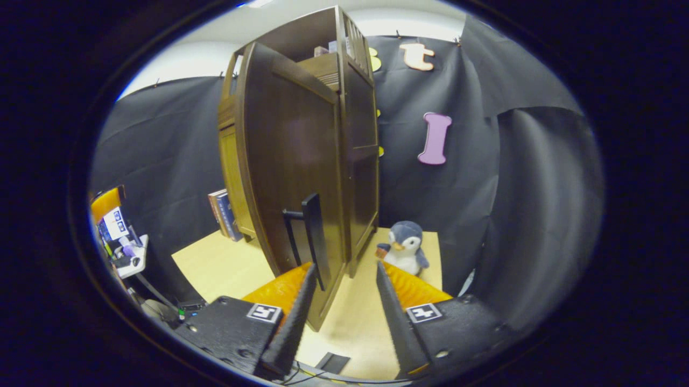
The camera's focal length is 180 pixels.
what is distance of the spot at pixel 445,180 to the camera
(Unit: inches) A rough figure will do. Number only.
Answer: 31
As seen in the photo, which lies farther from the camera: the spot at pixel 422,172 or the spot at pixel 246,139?
Answer: spot at pixel 422,172
How much distance separates the camera from the spot at pixel 363,183? (Unit: inches) A rough figure will do. Number only.
Answer: 21
